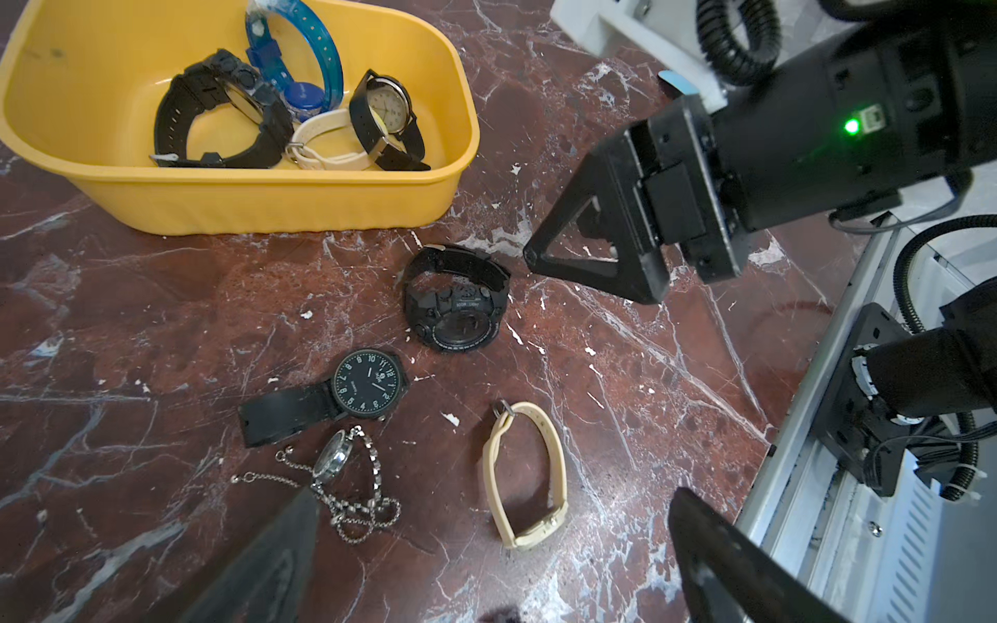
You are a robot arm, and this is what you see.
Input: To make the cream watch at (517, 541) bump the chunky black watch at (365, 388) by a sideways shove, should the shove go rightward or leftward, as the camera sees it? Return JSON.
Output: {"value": "leftward"}
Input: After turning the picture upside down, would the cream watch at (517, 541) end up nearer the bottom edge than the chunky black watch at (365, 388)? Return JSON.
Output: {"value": "no"}
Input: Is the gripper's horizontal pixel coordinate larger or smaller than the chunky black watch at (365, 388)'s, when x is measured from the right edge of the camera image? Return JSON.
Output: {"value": "smaller"}
